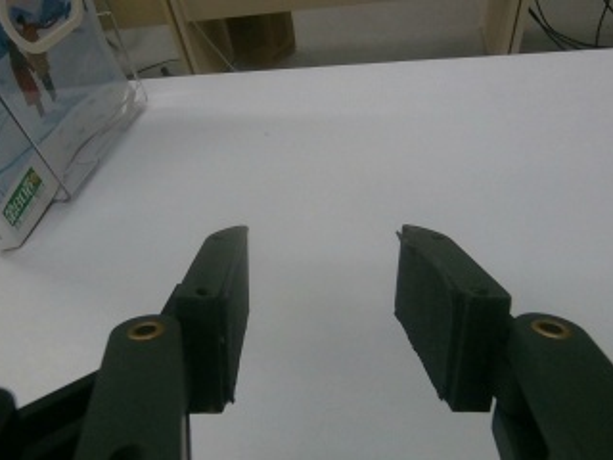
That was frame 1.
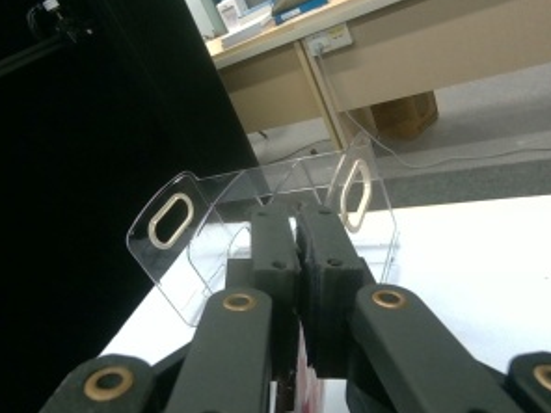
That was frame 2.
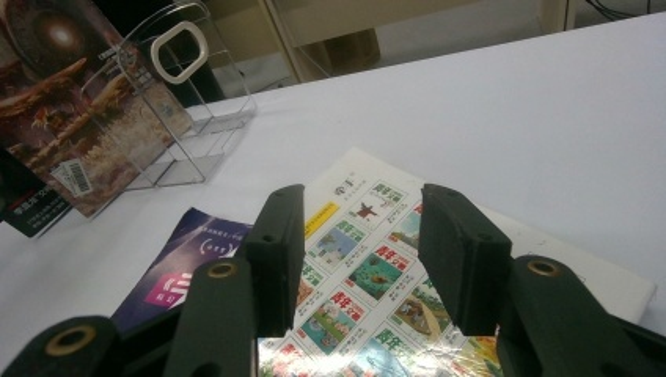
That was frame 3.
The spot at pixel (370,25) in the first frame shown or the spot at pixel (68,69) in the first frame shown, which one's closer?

spot at pixel (68,69) in the first frame shown

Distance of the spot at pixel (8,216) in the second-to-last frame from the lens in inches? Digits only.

43.9

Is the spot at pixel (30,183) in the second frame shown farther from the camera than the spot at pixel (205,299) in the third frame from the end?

Yes.

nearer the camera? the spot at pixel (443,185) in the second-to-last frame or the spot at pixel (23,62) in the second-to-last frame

spot at pixel (23,62) in the second-to-last frame

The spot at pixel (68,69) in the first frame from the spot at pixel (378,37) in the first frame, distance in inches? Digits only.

76.1

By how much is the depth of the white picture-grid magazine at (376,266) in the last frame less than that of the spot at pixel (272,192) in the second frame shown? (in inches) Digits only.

11.0

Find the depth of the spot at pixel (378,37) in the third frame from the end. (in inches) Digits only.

78.3

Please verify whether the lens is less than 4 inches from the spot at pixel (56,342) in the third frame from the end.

No.

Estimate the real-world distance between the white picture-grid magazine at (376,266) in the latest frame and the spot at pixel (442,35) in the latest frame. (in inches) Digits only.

84.5

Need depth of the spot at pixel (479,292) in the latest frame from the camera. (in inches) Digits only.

2.9

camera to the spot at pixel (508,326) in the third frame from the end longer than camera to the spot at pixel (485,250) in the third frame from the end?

No.

